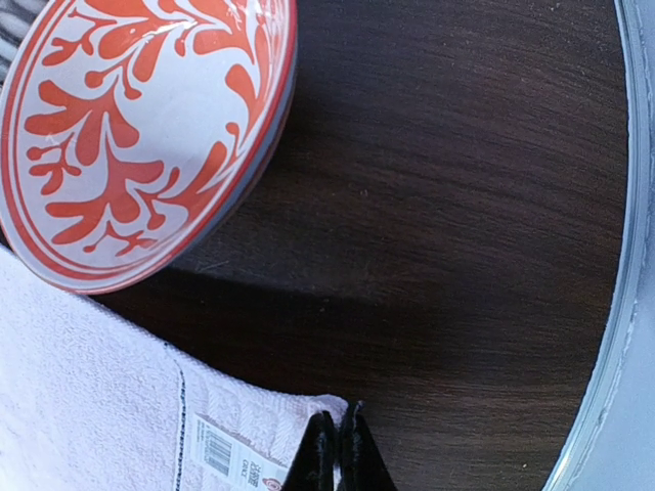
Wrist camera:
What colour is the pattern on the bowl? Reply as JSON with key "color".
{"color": "orange"}

What distance is the spot at (588, 276) from the camera at? Answer in a sentence.
From the viewpoint of this photo, the spot at (588, 276) is 10.7 cm away.

Tell me the distance from the viewpoint to the bowl at (144, 123). Answer in a sentence.
Along the camera's viewing axis, the bowl at (144, 123) is 11.5 cm out.

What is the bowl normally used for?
holding or serving food

Along the viewing direction, how far away is the spot at (267, 14)? Answer in a sentence.
In this image, the depth of the spot at (267, 14) is roughly 7.7 cm.

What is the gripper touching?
the corner of a towel

How much distance lies between the spot at (526, 249) and the bowl at (144, 123), point to point? Answer in a sentence.
From the spot at (526, 249) to the bowl at (144, 123) it is 15.0 cm.

